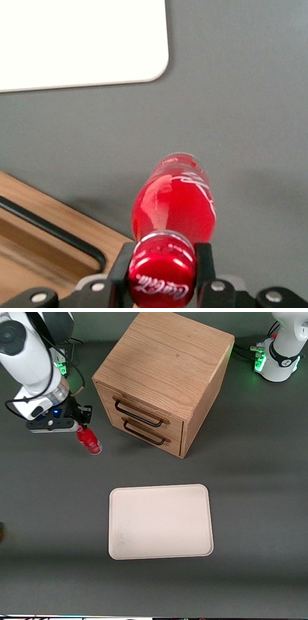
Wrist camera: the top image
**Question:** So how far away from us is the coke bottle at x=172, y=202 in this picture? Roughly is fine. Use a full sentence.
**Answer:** The distance from the camera to the coke bottle at x=172, y=202 is 20 cm.

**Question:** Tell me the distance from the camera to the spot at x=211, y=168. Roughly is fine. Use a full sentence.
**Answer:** In this image, the depth of the spot at x=211, y=168 is roughly 47 cm.

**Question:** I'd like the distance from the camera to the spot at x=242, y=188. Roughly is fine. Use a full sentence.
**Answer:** Relative to the camera, the spot at x=242, y=188 sits at a depth of 47 cm.

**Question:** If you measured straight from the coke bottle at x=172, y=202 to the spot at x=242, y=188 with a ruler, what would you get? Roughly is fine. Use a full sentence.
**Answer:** Going straight from the coke bottle at x=172, y=202 to the spot at x=242, y=188 covers 30 cm.

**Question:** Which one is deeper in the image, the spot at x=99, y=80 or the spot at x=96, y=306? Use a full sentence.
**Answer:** Looking at the spot at x=96, y=306 and the spot at x=99, y=80, the one further back is the spot at x=99, y=80.

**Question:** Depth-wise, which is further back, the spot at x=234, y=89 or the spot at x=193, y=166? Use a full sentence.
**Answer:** Seen from the camera, of the spot at x=234, y=89 and the spot at x=193, y=166 the further one is the spot at x=234, y=89.

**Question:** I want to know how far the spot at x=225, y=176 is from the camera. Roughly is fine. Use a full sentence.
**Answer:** From the viewpoint of this photo, the spot at x=225, y=176 is 47 cm away.

